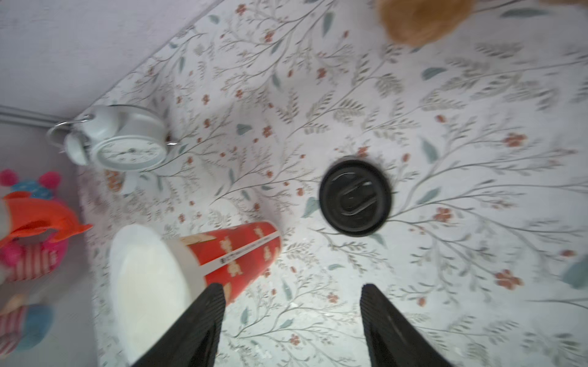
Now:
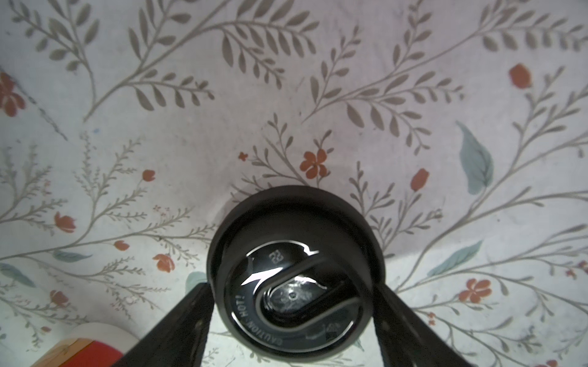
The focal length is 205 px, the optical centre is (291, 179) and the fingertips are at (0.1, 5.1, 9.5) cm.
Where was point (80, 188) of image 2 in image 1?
[278, 161]
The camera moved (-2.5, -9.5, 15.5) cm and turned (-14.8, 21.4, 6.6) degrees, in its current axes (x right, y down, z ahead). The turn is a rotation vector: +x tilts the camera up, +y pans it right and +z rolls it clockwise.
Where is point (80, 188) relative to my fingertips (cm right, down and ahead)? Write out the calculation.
Same point in image 1: (278, 161)
Lens distortion: small
Corrected for the turn = (278, 161) rotated by (14.8, -21.4, -6.6) degrees = (186, 106)
Shift in x = 186 - 80 = 106 px
Pixels from centre = 186 - 291 = -105 px
Depth = (focal length * move right - pixels from centre * move ahead) / shift = (205 * (-2.5) - (-105) * 15.5) / 106 = (-512.5 - (-1627.5)) / 106 = 1115 / 106 = 10.5 cm
Right of the camera = (x - centre x) * depth / focal length = (80 - 291) * 10.5 / 205 = -10.8 cm
Down from the camera = (y - centre y) * depth / focal length = (188 - 179) * 10.5 / 205 = 0.5 cm
From the fingertips = (right, down, depth) - fingertips = (-10.8, 0.5, 10.5) - (0.1, 5.1, 9.5) = (-10.9, -4.6, 1.0) cm
If I closed now, would that point be between the fingertips? no
